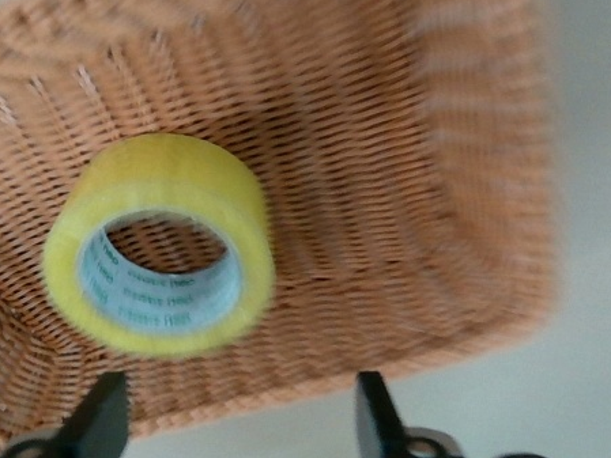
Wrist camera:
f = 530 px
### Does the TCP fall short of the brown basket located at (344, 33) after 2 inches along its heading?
yes

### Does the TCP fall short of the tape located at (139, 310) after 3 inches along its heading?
yes

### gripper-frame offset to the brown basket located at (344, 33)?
right: 4.4 centimetres; up: 13.2 centimetres; forward: 10.5 centimetres

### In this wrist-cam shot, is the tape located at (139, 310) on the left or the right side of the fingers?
left

